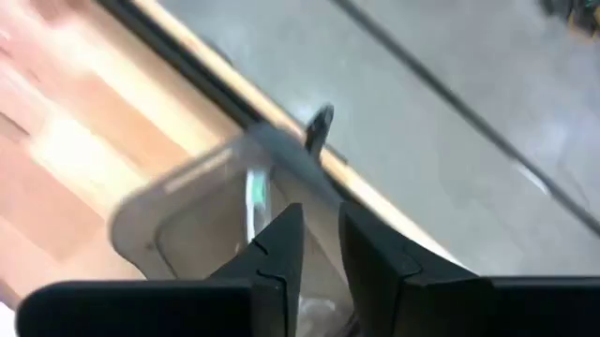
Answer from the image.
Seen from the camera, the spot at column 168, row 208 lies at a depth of 0.27 m.
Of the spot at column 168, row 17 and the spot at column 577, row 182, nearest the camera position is the spot at column 168, row 17.
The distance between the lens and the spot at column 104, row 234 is 0.25 m.
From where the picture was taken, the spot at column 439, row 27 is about 1.65 m away.
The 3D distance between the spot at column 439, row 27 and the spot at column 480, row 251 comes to 1.18 m.
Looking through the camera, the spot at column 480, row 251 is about 1.35 m away.
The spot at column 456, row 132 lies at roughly 1.49 m from the camera.
